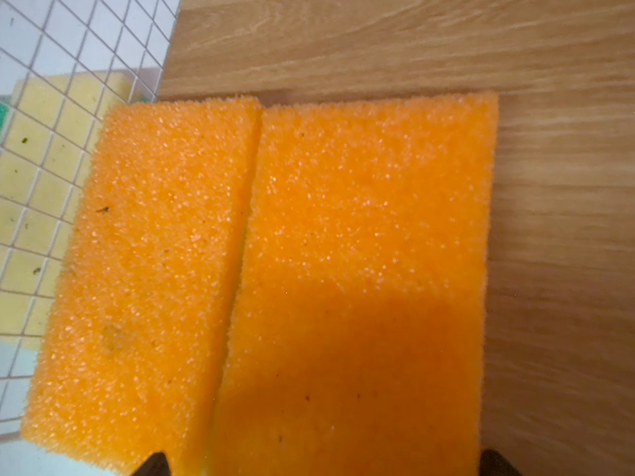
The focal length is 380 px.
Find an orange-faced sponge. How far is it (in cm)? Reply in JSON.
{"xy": [344, 451], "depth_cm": 9.3}
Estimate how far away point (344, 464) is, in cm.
9.2
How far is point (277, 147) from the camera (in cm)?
11.7
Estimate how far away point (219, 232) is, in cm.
11.7
